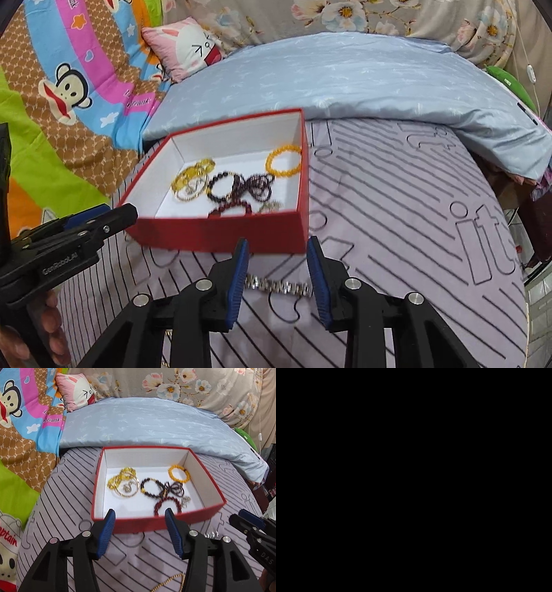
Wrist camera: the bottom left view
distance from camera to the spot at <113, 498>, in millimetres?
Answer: 242 mm
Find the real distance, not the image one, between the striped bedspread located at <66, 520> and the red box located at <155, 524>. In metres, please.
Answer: 0.169 m
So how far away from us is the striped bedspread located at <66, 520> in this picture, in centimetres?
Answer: 19.3 cm
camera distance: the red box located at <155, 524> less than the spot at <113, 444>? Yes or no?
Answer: Yes
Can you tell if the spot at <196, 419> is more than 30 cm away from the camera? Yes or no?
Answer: Yes
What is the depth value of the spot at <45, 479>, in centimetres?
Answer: 30.2 cm
